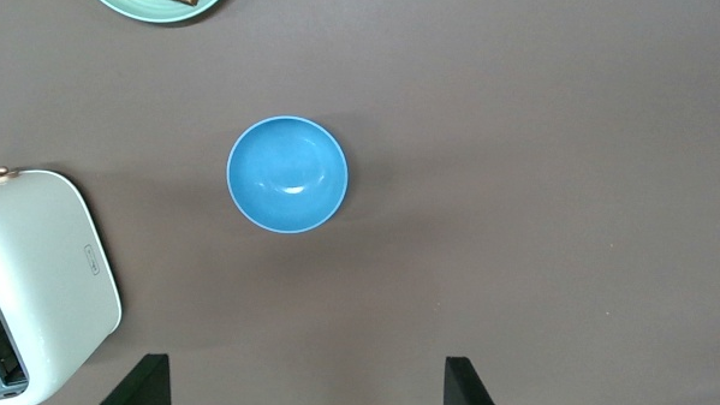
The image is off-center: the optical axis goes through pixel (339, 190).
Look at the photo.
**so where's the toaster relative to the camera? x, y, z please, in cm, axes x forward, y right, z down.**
(45.6, -30.0, 10.5)

